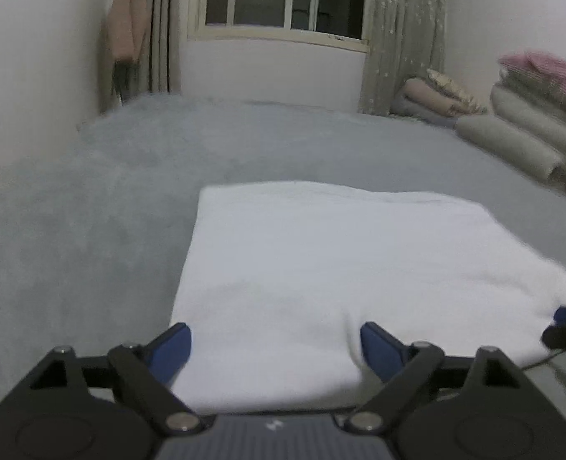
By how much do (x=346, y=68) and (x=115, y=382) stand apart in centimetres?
259.2

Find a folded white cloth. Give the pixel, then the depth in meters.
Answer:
(329, 268), 0.197 meters

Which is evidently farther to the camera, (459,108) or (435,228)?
(459,108)

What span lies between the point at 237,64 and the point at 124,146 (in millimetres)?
1965

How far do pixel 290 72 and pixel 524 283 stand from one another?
2.370m

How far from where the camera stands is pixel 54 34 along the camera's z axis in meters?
1.126

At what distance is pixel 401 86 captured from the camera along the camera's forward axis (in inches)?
85.65

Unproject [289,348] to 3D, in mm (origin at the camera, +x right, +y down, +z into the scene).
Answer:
(3, 56, 140)

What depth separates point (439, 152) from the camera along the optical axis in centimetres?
76.7

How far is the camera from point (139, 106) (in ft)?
3.218

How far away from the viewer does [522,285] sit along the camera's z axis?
0.661ft

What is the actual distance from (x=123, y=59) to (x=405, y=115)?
6.565ft

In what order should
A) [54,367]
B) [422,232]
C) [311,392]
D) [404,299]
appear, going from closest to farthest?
[54,367] < [311,392] < [404,299] < [422,232]

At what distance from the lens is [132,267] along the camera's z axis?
0.207 m

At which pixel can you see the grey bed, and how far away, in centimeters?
(57, 240), 22.2 centimeters

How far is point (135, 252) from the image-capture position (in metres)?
0.223

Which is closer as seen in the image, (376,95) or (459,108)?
(459,108)

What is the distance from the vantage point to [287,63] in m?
2.167

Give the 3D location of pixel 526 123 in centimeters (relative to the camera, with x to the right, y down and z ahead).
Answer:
(93.1, -43.3, 87.5)
